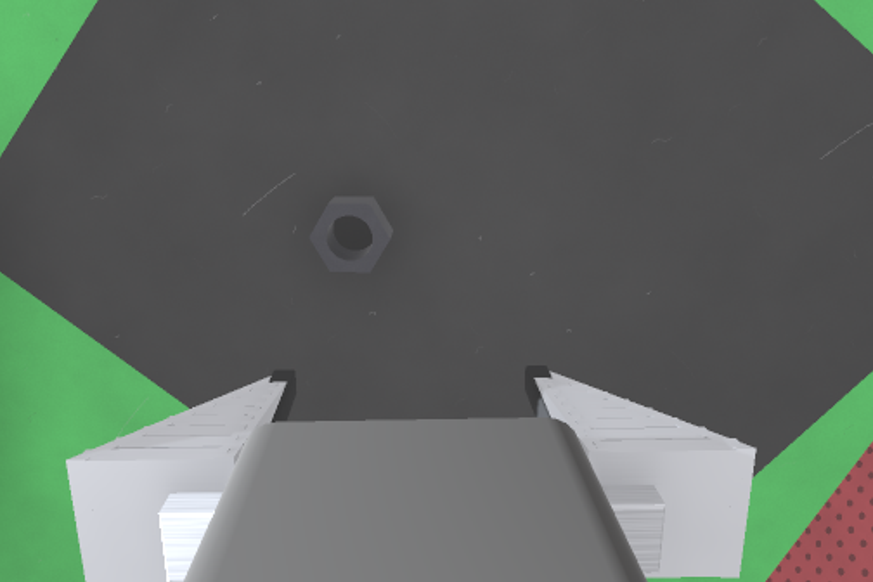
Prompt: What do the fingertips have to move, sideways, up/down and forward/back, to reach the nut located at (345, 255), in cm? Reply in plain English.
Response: Approximately 2.4 cm to the left, 1.4 cm up and 7.0 cm forward.

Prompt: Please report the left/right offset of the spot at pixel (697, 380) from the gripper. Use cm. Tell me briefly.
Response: Looks like 11.3 cm to the right.

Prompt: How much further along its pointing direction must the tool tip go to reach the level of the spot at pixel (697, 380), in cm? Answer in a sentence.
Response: I'd say 7.0 cm.

